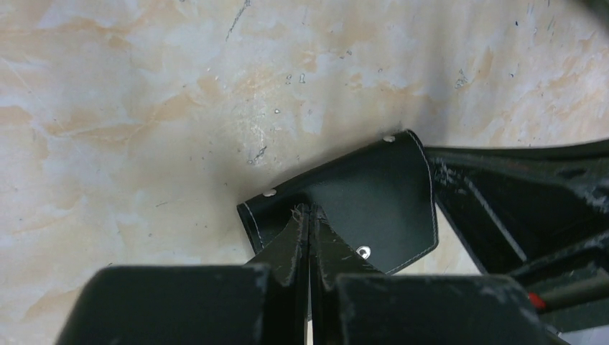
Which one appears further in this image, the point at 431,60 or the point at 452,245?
the point at 452,245

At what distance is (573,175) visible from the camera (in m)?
0.122

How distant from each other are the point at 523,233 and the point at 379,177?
0.073 metres

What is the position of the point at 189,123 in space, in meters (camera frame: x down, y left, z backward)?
(-0.019, 0.048, -0.123)

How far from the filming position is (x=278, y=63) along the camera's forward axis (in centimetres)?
13.4

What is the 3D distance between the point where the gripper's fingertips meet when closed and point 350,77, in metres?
0.070

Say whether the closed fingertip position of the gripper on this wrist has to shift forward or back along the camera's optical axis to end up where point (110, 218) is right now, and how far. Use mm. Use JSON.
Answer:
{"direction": "back", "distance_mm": 30}

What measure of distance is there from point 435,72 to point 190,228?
6.29 inches

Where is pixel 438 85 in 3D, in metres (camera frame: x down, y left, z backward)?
(-0.053, -0.079, -0.188)

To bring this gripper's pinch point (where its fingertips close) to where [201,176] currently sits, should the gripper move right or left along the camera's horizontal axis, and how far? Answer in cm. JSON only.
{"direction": "left", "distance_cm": 4.6}

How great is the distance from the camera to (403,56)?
16.8 centimetres

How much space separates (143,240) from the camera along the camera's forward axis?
5.03 inches

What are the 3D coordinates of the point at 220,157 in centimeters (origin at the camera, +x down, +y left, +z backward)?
(-0.6, 3.9, -13.4)

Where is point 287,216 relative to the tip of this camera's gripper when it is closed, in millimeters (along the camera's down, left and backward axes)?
(2, 11, -1)

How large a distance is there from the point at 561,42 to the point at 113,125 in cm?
31.4

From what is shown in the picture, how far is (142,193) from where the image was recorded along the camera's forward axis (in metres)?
0.122

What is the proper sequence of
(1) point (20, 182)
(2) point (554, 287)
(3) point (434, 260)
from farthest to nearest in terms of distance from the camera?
(3) point (434, 260) → (2) point (554, 287) → (1) point (20, 182)

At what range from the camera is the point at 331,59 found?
0.146 m

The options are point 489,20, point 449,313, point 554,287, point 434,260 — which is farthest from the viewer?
point 434,260

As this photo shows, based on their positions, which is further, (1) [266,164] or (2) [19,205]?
(1) [266,164]

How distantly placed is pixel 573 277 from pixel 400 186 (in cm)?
8.2

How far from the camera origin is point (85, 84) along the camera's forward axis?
0.338 ft

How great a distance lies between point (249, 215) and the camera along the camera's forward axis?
0.143 m

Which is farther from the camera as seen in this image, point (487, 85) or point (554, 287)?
point (487, 85)

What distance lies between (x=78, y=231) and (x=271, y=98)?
0.091 meters

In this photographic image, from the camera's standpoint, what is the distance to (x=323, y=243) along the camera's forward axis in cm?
9.7

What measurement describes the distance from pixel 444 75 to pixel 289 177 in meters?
0.116
